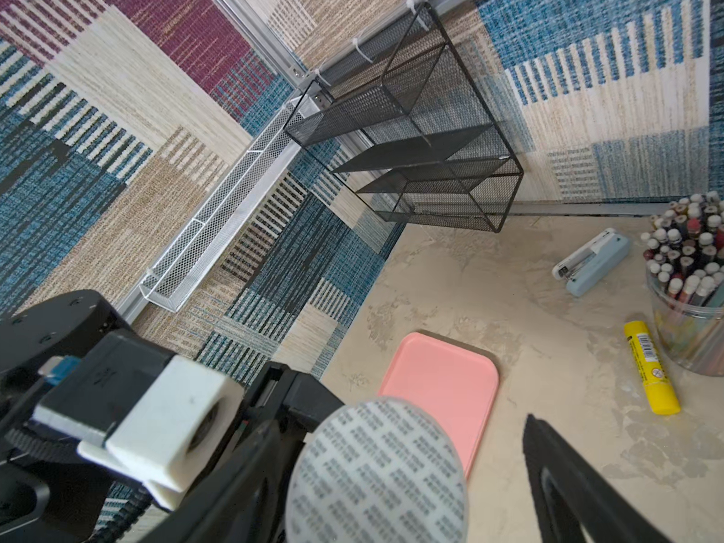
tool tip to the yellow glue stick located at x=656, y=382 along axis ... 192 mm
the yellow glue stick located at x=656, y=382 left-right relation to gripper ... Right
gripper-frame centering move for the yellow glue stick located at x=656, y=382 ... Right by 280 mm, down by 172 mm
